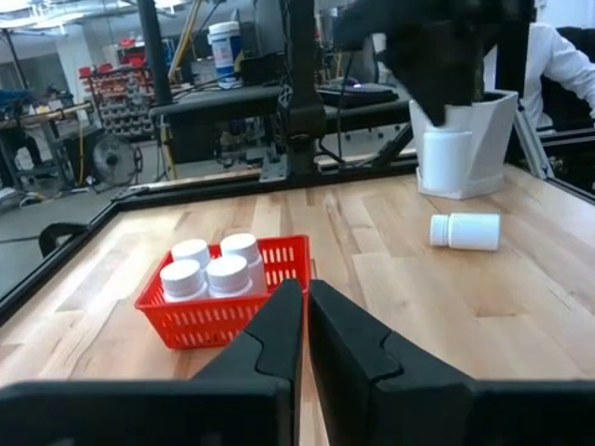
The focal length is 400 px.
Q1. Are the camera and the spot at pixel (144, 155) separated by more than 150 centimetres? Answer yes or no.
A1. Yes.

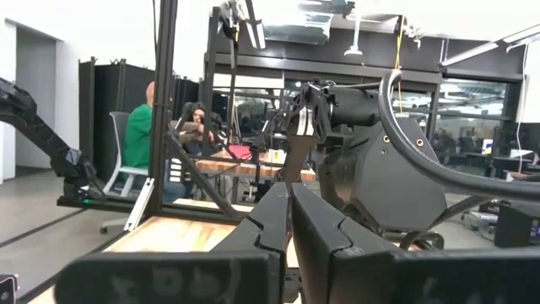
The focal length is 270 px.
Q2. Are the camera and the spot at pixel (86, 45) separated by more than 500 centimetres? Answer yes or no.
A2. No.

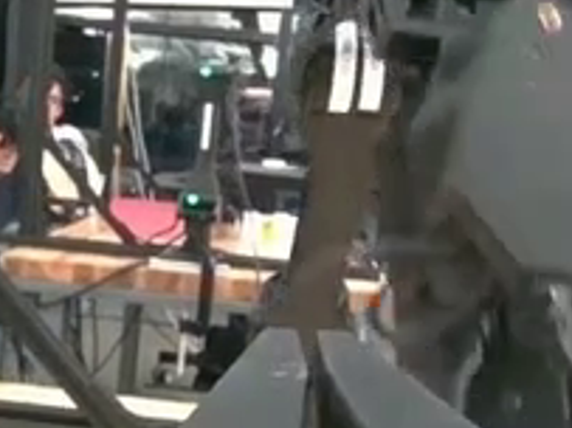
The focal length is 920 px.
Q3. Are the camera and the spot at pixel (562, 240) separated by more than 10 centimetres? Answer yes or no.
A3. Yes.

